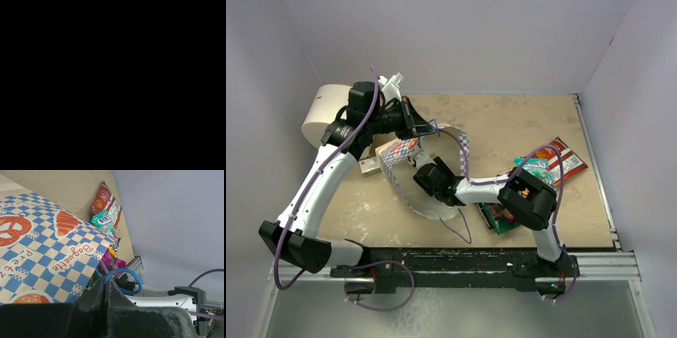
The z-distance from the camera to the spot at <196, 181> is 58.2 cm.
Seen from the camera, of the magenta-purple packet at <112, 261> and the spot at <137, 246> the further one is the spot at <137, 246>.
The estimated depth of the spot at <124, 217> from the camera is 83.8 cm.
In camera coordinates, the spot at <179, 305> has a depth of 30.5 cm.
The estimated depth of the spot at <93, 302> from the camera is 7.6 cm.
